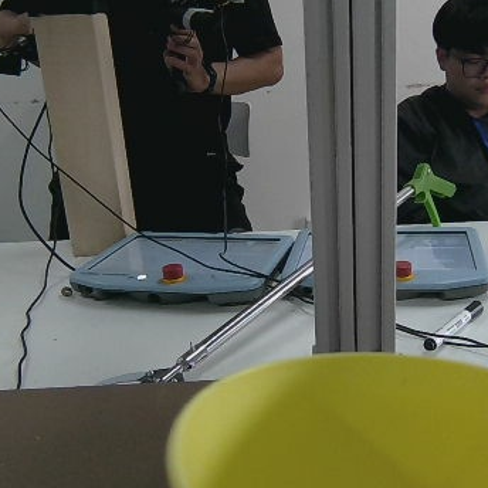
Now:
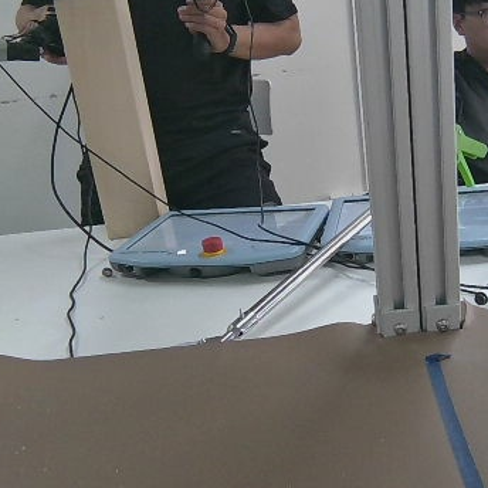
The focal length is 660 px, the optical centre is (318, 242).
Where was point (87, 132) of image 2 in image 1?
[57, 150]
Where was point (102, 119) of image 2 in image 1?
[74, 138]
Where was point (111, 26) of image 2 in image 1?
[88, 47]
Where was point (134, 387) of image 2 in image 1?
[66, 426]
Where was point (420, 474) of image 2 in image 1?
out of view
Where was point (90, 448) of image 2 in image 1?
out of view
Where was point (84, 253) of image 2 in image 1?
[46, 269]
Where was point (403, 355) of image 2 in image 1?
hidden
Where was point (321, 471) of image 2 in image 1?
out of view
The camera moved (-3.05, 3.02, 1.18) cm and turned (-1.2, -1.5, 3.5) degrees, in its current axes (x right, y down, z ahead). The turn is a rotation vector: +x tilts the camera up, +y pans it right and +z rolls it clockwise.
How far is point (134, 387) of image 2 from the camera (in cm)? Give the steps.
In image 1: (66, 426)
Lens distortion: small
With the camera's turn undone = (66, 426) rotated by (1.2, 1.5, -3.5) degrees = (98, 424)
Shift in y = 424 − 387 = 37 px
Pixels from centre = 424 − 242 = 182 px
Depth = (focal length × move down − pixels from centre × move ahead) ÷ shift = (660 × 3.02 − 182 × 1.18) ÷ 37 = (1993.2 − 214.76) ÷ 37 = 1778.44 ÷ 37 = 48.1 cm
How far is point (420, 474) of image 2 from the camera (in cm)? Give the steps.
In image 1: out of view, so can't triangulate
Depth by eye ≈ 37.3 cm
